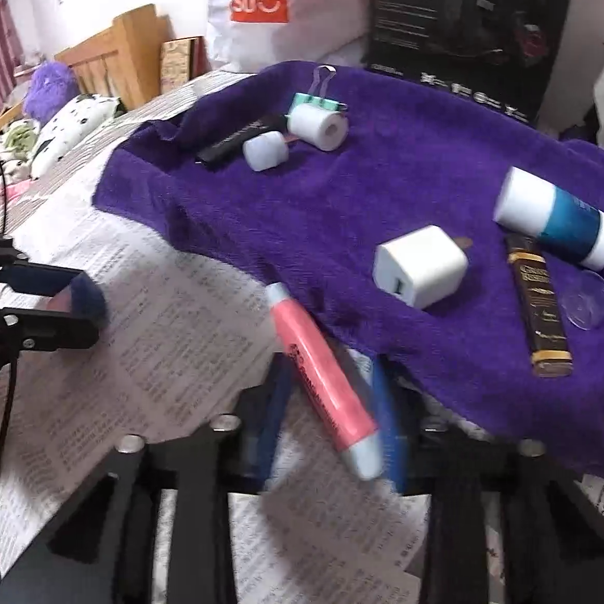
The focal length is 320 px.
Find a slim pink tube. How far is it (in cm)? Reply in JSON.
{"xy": [339, 408], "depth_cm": 10.5}
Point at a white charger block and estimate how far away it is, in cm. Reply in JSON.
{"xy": [420, 267], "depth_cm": 12.0}
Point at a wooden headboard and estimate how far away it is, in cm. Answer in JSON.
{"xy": [117, 61], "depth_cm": 59.4}
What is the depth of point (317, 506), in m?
0.095
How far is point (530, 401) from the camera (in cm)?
8.4
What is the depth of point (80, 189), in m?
0.211
